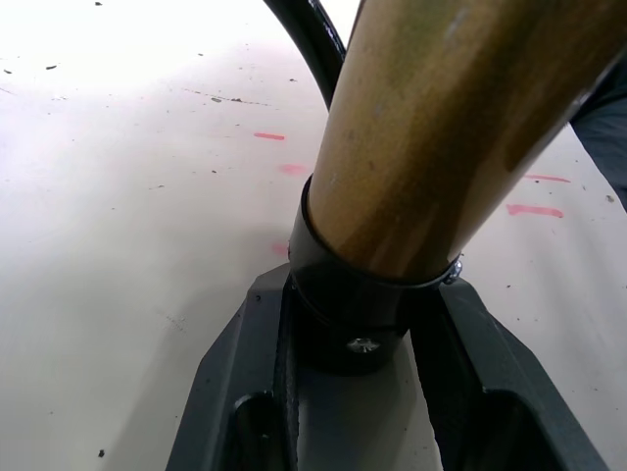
Input: I'd like to know the distance between the surface at [19, 421] and the surface at [312, 35].
Output: 9 cm.
Input: I want to know how far the surface at [215, 231] is from the camera.
Output: 11 cm.
Input: Estimate the distance between the camera and the surface at [31, 418].
Output: 8 cm.
Input: need distance the surface at [123, 162] to the surface at [215, 231]
Output: 4 cm.
Input: For the surface at [123, 162] and the surface at [171, 117], whose distance to the camera is larger?
Output: The surface at [171, 117].
